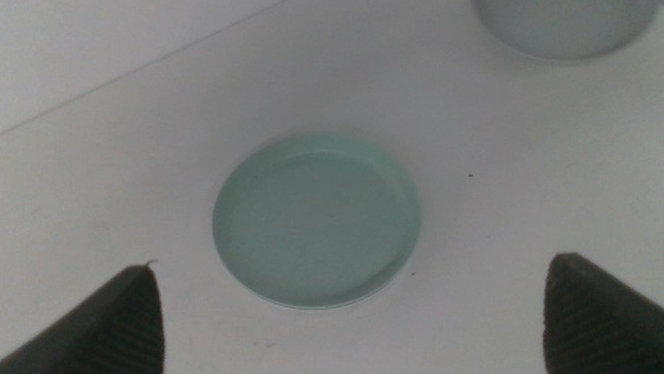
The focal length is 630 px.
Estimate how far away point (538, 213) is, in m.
0.57
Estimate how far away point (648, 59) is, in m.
0.69
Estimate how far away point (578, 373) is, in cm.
10.4
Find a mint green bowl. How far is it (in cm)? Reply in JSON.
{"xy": [318, 216], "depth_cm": 57.2}
